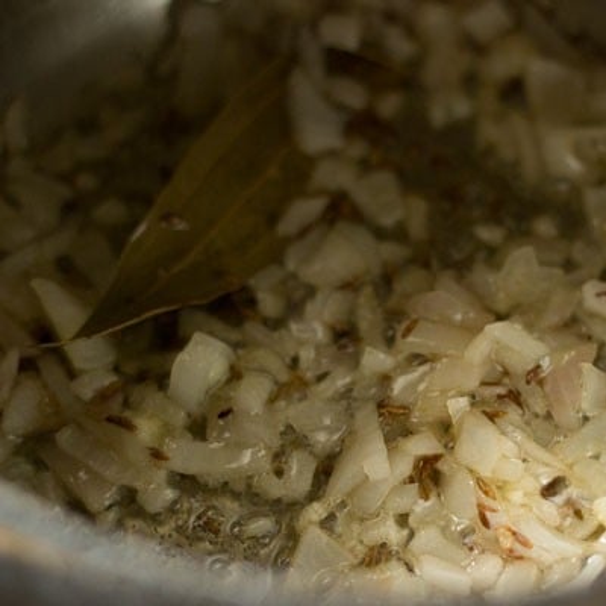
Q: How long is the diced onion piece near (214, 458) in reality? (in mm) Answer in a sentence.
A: The length of the diced onion piece near (214, 458) is about 16 mm.
